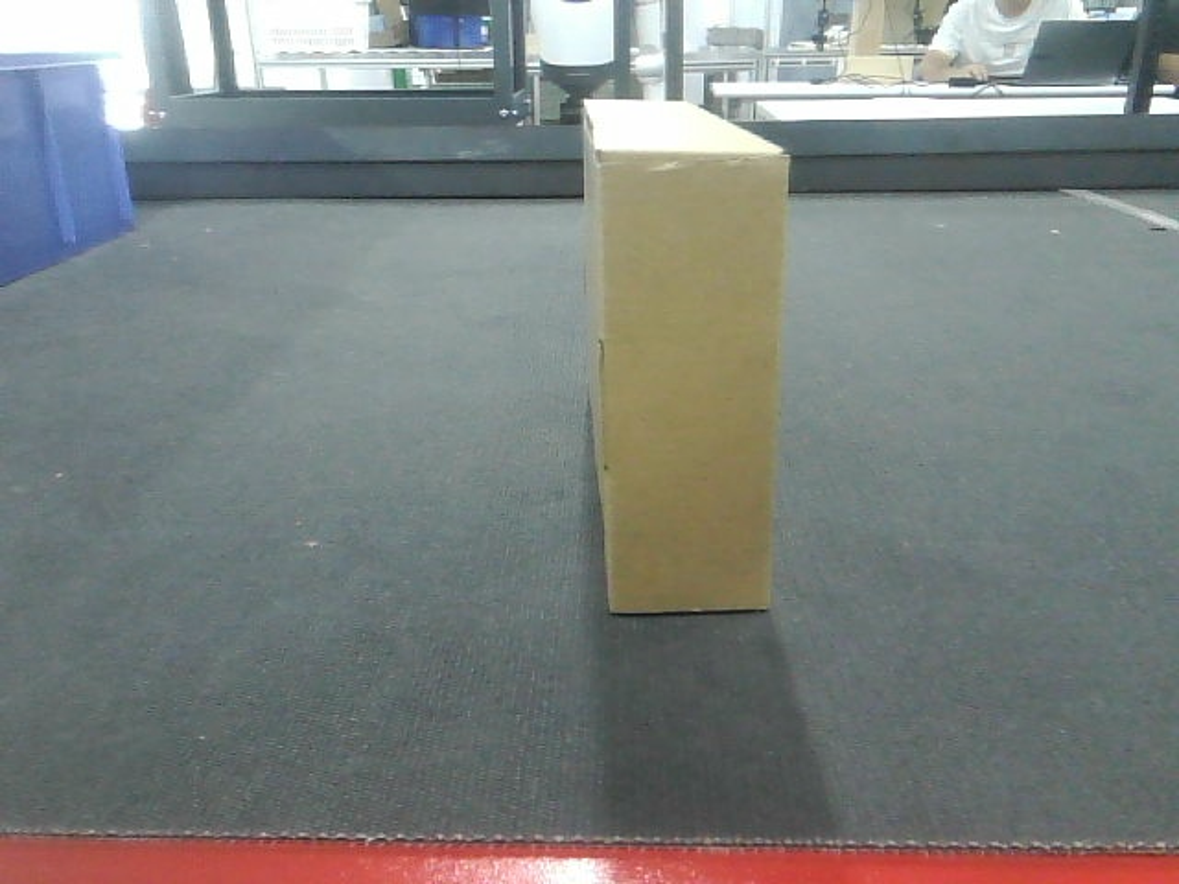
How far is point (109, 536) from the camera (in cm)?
38.0
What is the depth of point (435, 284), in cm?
75.2
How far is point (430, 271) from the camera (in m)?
0.783
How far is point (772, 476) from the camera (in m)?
0.286
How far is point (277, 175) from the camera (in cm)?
105.6
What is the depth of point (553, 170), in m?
1.032
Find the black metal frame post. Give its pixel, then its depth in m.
(507, 52), 1.752 m
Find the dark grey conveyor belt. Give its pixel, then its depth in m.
(301, 498), 0.406 m
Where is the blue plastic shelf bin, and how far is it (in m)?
(65, 181), 0.794 m
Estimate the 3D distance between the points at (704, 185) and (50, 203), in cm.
73.9
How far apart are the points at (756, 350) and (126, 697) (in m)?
0.222
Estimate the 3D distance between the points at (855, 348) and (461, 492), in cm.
28.9
